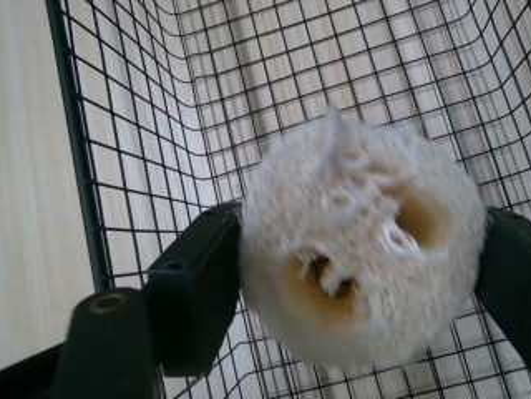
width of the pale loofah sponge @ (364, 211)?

50mm

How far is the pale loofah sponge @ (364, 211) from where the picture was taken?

70mm

